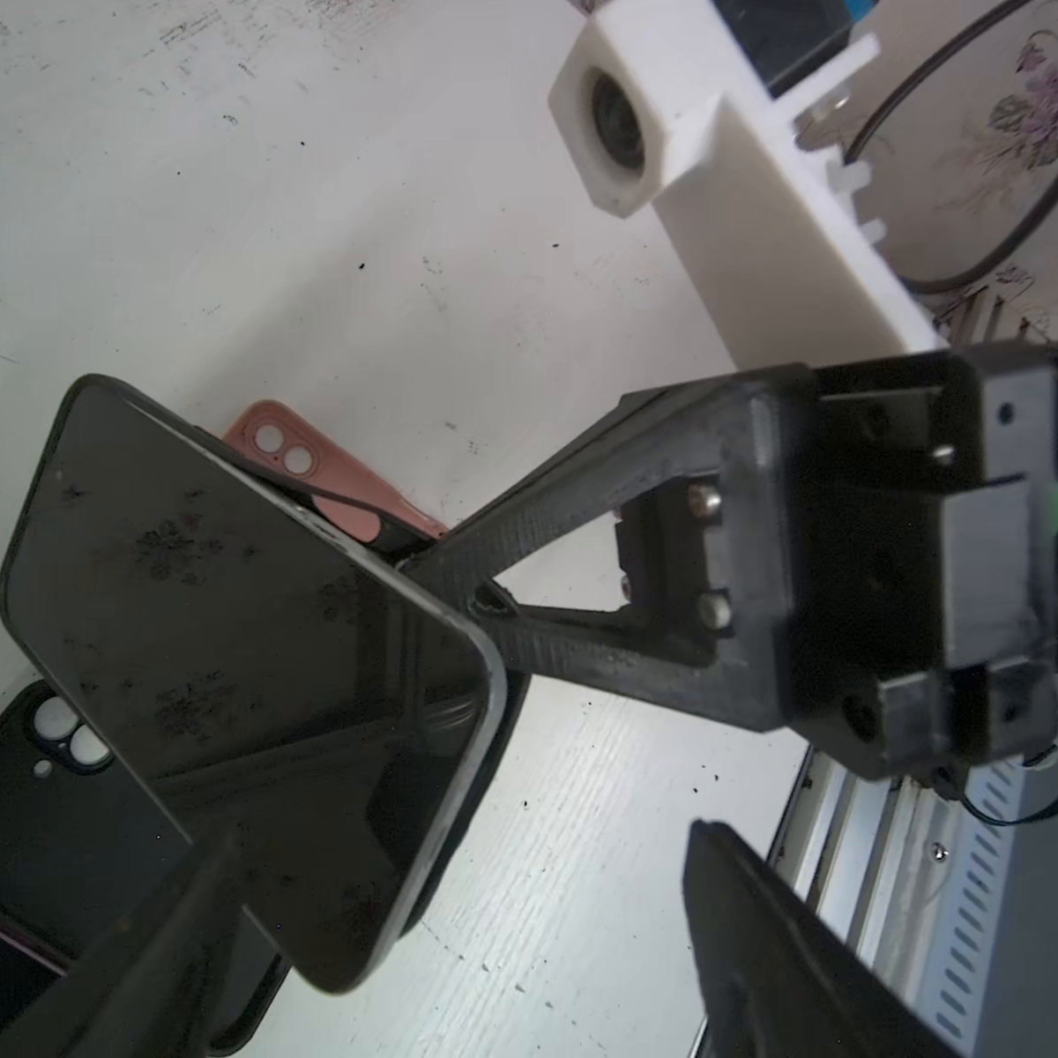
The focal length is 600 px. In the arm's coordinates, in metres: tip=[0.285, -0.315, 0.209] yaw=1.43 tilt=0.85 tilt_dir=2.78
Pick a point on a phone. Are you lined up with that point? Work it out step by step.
Phone: pixel (239, 659)
Where the gripper would land, going straight down: (446, 854)
Error right in the image ≈ -0.040 m
Error up in the image ≈ 0.033 m
Image right, in the arm's axes = (cos(yaw), sin(yaw)) = (cos(1.43), sin(1.43)) = (0.140, 0.990)
Image up, in the arm's axes = (-sin(yaw), cos(yaw)) = (-0.990, 0.140)
Move = error right × image right + error up × image up = -0.040 × (0.140, 0.990) + 0.033 × (-0.990, 0.140) = (-0.038, -0.035) m
Target = tip + move = (0.285, -0.315) + (-0.038, -0.035) = (0.247, -0.350) m
Distance to move = √((-0.038)² + (-0.035)²) = 0.052 m
Lined up (within 0.02 m)? 0.052 ≥ 0.02, so no
